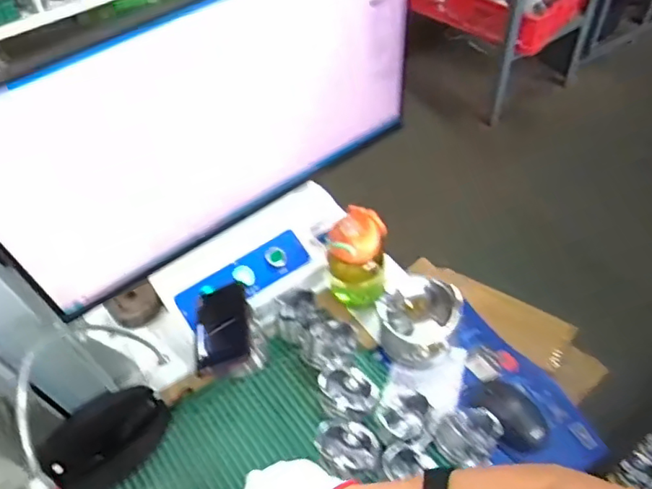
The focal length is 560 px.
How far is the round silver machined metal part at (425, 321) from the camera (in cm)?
82.0
